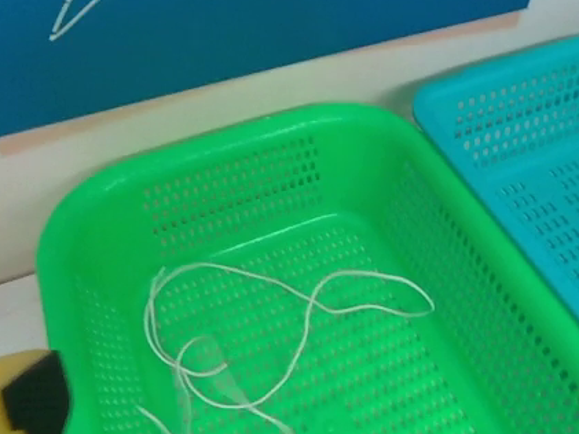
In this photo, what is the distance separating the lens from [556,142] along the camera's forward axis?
48.4 cm

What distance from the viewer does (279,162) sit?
0.402 meters

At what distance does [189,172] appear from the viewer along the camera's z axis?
0.377 m

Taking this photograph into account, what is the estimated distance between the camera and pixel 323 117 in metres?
0.393

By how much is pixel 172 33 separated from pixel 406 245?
0.219 meters

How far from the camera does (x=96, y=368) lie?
0.992 feet

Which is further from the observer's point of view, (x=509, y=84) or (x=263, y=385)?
(x=509, y=84)

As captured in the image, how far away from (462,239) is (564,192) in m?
0.179

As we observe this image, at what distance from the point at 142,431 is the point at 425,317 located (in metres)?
0.199

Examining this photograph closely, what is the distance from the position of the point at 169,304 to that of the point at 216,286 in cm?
3.6

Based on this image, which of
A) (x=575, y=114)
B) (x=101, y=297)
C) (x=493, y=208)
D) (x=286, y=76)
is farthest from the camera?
(x=575, y=114)

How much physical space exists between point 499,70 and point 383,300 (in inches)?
7.88

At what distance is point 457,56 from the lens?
0.437m

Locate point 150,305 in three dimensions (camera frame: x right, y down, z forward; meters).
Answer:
(-0.098, 0.062, 0.395)

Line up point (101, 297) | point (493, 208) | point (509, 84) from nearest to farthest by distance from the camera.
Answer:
point (493, 208), point (101, 297), point (509, 84)

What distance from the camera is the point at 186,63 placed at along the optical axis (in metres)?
0.349

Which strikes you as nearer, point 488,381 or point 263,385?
point 488,381

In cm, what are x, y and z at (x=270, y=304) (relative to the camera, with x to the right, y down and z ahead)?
(-1.3, 6.3, 40.1)

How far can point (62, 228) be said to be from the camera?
0.338m

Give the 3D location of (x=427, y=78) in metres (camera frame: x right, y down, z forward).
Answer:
(0.116, -0.116, 0.443)

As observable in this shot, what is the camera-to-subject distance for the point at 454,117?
16.22 inches

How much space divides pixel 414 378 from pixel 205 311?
0.153m

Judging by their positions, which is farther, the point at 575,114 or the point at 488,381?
the point at 575,114
